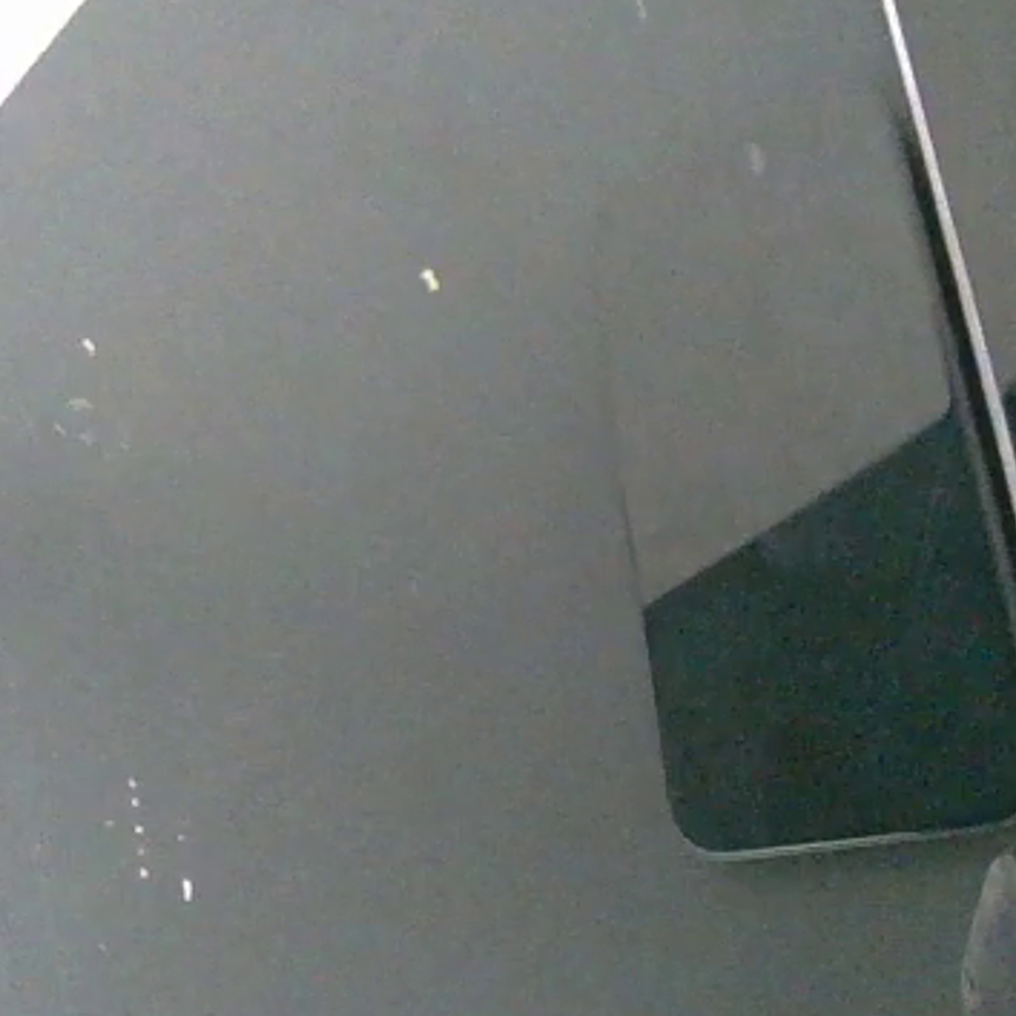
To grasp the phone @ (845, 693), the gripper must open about 7.1 cm.
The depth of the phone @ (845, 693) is 20.4 cm.
